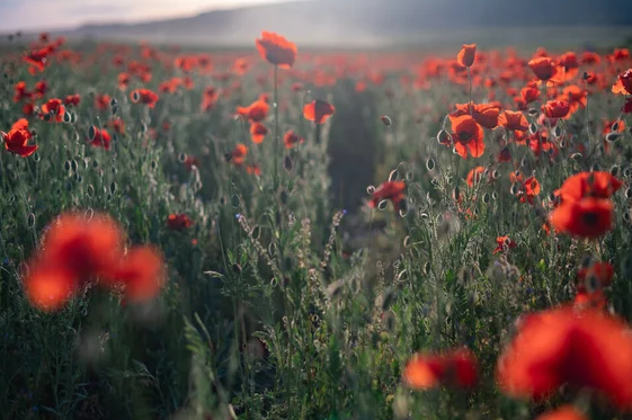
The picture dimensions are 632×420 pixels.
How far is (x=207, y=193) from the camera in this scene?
483 centimetres

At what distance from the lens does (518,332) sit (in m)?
1.58

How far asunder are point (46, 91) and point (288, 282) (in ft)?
10.3

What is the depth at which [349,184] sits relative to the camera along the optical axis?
6484 millimetres

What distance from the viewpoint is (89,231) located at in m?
1.49

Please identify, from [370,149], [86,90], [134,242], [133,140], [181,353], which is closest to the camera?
[181,353]

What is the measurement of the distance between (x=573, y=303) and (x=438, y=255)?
1.65 ft

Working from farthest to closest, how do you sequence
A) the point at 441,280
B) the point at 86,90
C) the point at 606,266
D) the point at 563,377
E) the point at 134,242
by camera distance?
the point at 86,90 > the point at 134,242 > the point at 441,280 > the point at 606,266 > the point at 563,377

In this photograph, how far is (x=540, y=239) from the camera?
2262mm

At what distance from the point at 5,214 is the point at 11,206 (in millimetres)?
121

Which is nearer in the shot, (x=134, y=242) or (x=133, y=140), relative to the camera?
(x=134, y=242)

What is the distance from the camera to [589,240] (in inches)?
82.2

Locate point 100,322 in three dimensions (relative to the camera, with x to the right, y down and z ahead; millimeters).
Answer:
(-978, 512, 2561)

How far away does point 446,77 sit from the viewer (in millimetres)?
6514

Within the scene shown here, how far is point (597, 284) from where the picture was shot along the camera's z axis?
1342mm

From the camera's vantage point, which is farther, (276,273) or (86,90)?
(86,90)

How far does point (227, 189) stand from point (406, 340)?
6.55 feet

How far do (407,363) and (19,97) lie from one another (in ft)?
11.2

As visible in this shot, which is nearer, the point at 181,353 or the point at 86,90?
the point at 181,353

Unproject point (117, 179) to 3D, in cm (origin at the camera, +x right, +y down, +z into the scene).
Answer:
(-112, -17, 319)

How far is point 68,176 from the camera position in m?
2.90

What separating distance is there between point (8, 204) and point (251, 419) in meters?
1.56

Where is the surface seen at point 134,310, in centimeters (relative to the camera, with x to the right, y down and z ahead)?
(-88, 49, 274)
